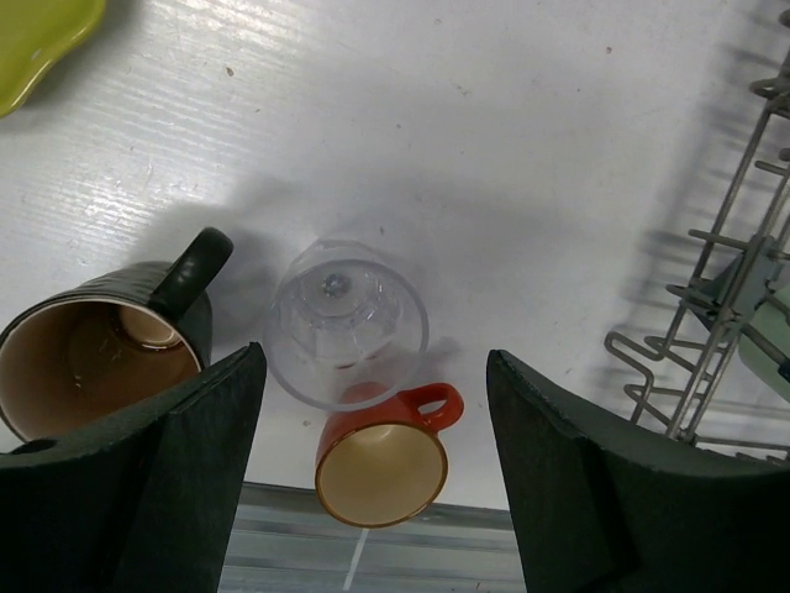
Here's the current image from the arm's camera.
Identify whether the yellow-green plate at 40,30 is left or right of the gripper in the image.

Left.

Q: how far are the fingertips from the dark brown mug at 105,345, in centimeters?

14.4 cm.

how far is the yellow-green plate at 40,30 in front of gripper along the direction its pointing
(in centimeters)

11.0 cm.

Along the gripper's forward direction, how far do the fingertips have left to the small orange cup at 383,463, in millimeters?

17 mm.

